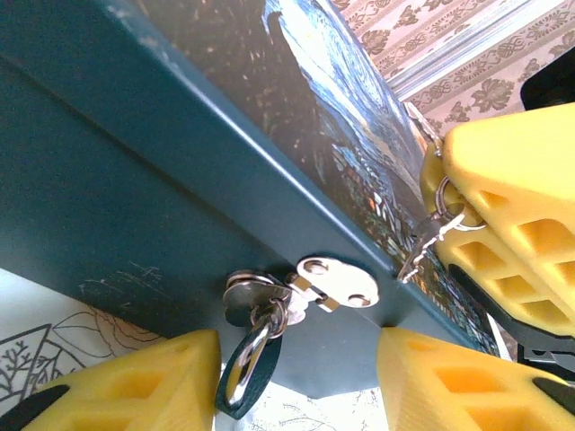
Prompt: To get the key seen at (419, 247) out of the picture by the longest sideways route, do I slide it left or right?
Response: Left

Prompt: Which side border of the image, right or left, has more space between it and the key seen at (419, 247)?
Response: Left

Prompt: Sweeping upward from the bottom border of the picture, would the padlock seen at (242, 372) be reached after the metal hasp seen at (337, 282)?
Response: No

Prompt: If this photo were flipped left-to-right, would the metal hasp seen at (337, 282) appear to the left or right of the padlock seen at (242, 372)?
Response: Left

